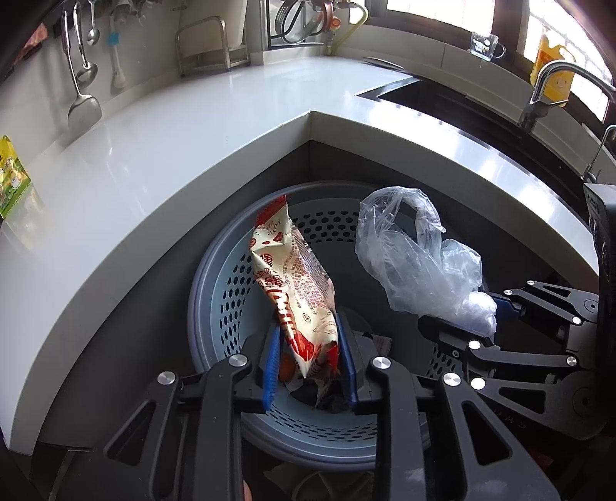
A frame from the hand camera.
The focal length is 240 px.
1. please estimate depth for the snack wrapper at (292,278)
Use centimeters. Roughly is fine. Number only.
12
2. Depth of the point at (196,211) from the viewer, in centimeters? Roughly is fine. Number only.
16
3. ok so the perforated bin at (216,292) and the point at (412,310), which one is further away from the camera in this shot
perforated bin at (216,292)
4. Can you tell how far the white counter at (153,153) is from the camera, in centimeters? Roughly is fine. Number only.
17
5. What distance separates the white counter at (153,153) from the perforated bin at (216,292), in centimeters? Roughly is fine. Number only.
15
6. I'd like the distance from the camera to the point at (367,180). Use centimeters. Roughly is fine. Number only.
25
